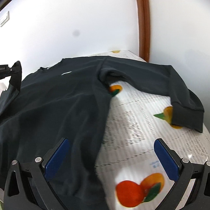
[request] Please report the distance between the lens and the black sweatshirt near (53, 103).
1. 233 millimeters
2. 599 millimeters
3. 373 millimeters
[reply] 1.
[request] depth from camera for point (120, 119)
1. 116 millimeters
2. 66 millimeters
3. 38 millimeters
4. 203 millimeters
[reply] 4.
[request] am i right that point (104, 104) is further from camera than point (114, 157)
1. No
2. Yes
[reply] 2.
[request] I want to know how far point (177, 95) is from the camera.
1. 205 millimeters
2. 439 millimeters
[reply] 1.
